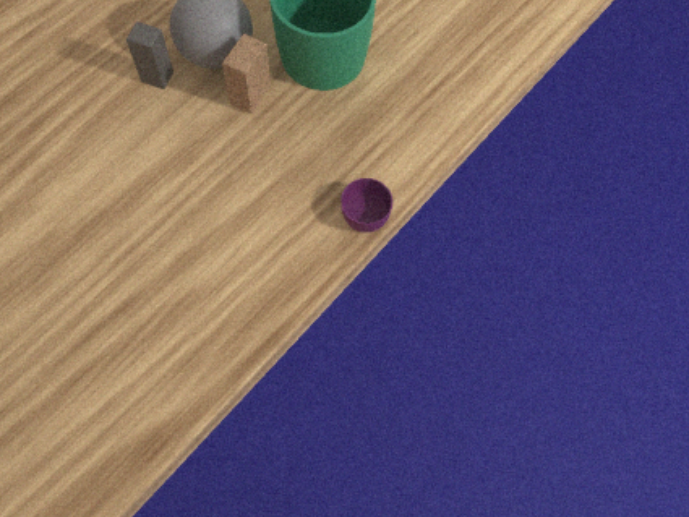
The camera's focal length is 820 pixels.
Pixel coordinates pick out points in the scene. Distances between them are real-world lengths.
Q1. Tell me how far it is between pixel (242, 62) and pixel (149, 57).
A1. about 7.7 cm

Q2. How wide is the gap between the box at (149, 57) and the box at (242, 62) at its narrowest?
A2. about 5.5 cm

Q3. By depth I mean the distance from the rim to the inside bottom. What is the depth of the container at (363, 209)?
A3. about 1.9 cm

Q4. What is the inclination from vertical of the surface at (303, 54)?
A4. about 3 deg

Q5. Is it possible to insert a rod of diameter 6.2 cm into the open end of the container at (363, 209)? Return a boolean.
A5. false

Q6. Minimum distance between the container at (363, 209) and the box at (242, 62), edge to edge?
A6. about 10.9 cm

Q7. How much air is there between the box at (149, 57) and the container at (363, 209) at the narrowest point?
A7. about 18.0 cm

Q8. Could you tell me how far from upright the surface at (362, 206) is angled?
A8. about 90 deg

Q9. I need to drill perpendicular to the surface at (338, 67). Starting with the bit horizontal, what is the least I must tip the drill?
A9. about 4 deg

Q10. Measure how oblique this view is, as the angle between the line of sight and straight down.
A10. about 22 deg

